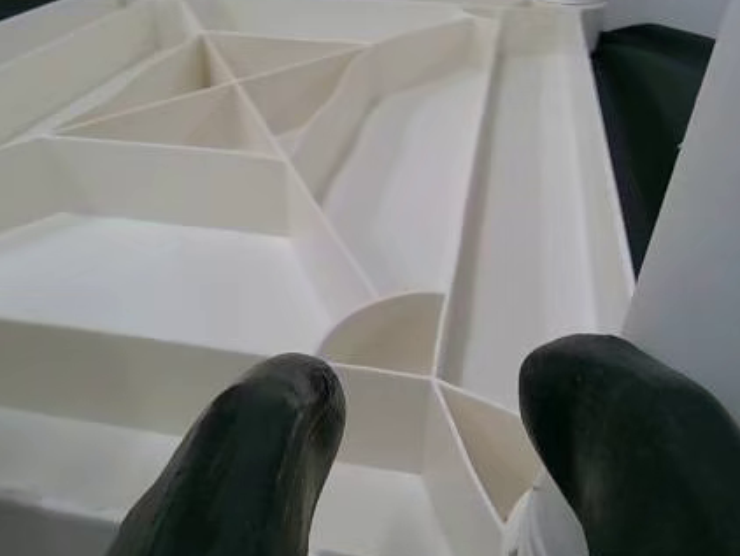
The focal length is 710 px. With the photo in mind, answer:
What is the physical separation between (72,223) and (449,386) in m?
0.170

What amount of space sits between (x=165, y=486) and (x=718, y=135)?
0.224ft

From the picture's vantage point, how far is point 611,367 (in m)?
0.083

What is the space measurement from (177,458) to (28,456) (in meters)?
0.105

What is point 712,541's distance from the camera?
0.061m

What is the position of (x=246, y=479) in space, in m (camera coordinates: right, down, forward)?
(-0.012, 0.019, 0.067)

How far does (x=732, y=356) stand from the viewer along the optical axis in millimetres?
79

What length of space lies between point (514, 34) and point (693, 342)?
0.473 meters

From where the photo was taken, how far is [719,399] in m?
0.081

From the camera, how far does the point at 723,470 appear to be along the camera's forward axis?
0.066 meters

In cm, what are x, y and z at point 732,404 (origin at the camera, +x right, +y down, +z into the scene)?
(4.2, 1.5, 8.0)

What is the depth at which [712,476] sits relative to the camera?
0.066 m

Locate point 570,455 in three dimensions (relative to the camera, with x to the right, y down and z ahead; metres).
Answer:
(0.025, 0.022, 0.085)

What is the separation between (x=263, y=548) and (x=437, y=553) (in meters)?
0.085

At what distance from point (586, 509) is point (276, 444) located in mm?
37

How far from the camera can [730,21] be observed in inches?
3.02

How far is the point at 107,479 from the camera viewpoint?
15.3cm

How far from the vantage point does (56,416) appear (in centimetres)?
16.9
